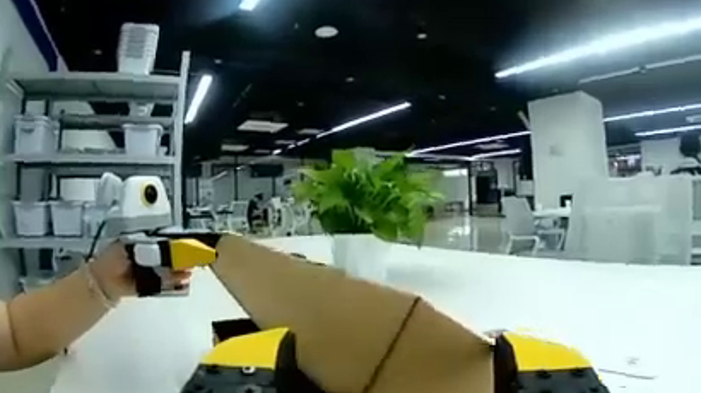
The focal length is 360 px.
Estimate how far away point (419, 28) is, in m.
3.325
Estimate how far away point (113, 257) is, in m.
0.309
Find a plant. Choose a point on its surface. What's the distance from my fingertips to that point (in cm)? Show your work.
Where the fingertips would meet: pixel (412, 319), depth ≈ 12.8 cm
Plant: pixel (358, 193), depth ≈ 83.8 cm
Ahead = object depth − fingertip depth = 83.8 − 12.8 = 71.0 cm
Right of the fingertips ≈ -6.9 cm
Down from the fingertips ≈ -0.7 cm
Total distance = √(ahead² + right² + down²) = √(71.0² + (-6.9)² + (-0.7)²) = 71.3 cm
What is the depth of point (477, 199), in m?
5.289
